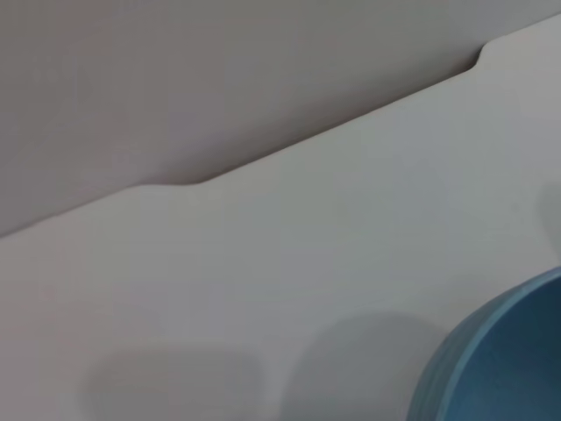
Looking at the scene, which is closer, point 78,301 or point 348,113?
point 78,301

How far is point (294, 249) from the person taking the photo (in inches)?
15.19

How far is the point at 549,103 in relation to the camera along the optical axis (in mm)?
503

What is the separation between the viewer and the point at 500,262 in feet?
1.277

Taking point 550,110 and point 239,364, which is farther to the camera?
point 550,110

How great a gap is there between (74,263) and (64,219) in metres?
0.043

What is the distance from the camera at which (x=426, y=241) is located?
1.301ft

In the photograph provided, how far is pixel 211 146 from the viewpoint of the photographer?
1.467 feet

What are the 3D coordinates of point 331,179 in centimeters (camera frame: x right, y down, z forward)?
(4.6, -2.7, 43.0)

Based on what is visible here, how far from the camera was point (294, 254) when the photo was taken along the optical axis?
0.383 metres

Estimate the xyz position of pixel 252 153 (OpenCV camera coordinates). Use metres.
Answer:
(-0.020, -0.053, 0.483)

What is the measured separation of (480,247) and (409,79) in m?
0.199

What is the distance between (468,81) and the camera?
516 millimetres

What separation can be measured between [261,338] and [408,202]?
0.532 ft

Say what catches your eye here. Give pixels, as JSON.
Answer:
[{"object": "bowl", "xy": [500, 369]}]

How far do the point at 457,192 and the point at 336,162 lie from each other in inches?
3.89

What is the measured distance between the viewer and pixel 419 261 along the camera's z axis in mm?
385
